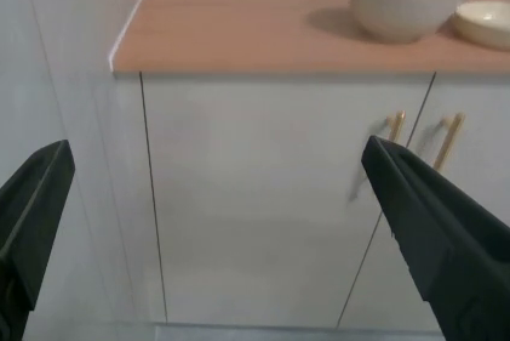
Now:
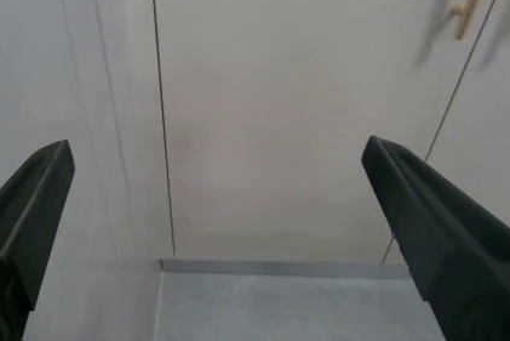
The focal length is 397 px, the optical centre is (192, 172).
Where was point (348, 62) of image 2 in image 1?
[291, 212]
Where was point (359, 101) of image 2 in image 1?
[302, 235]
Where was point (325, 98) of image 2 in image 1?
[276, 233]
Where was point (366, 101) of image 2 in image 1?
[307, 235]
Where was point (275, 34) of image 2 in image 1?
[236, 196]
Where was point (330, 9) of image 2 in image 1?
[275, 182]
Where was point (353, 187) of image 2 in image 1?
[303, 286]
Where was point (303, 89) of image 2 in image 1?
[259, 227]
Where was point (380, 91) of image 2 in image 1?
[317, 230]
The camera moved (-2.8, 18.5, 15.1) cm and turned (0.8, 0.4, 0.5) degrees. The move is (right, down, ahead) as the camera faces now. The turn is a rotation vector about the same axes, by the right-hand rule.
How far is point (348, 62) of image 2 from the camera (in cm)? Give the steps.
In image 1: (291, 212)
Lens distortion: small
With the camera's turn undone = (291, 212) rotated by (-0.8, -0.4, -0.5) degrees = (289, 217)
Disparity in y = 217 − 62 = 155 px
Pixels from centre = 217 − 172 = 45 px
Depth = (focal length × move down − pixels from centre × move ahead) ÷ disparity = (397 × 18.5 − 45 × 15.1) ÷ 155 = (7344.5 − 679.5) ÷ 155 = 6665 ÷ 155 = 43.0 cm
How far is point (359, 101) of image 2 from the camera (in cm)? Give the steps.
In image 1: (302, 235)
Lens distortion: small
With the camera's turn undone = (302, 235) rotated by (-0.8, -0.4, -0.5) degrees = (300, 240)
Disparity in y = 240 − 101 = 139 px
Pixels from centre = 240 − 172 = 68 px
Depth = (focal length × move down − pixels from centre × move ahead) ÷ disparity = (397 × 18.5 − 68 × 15.1) ÷ 139 = (7344.5 − 1026.8) ÷ 139 = 6317.7 ÷ 139 = 45.5 cm
